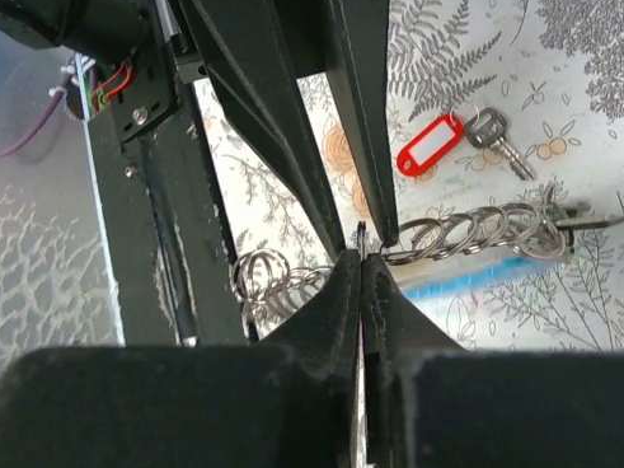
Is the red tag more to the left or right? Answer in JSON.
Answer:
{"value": "right"}
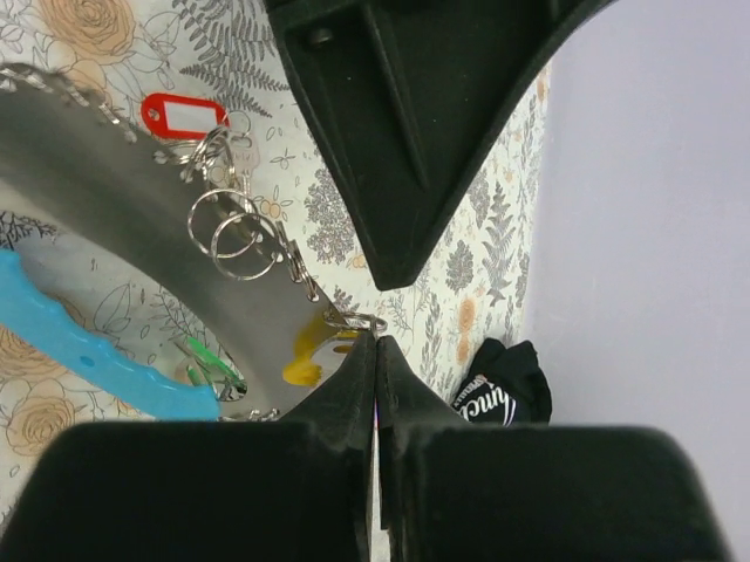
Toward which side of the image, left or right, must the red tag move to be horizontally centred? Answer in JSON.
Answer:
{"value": "right"}
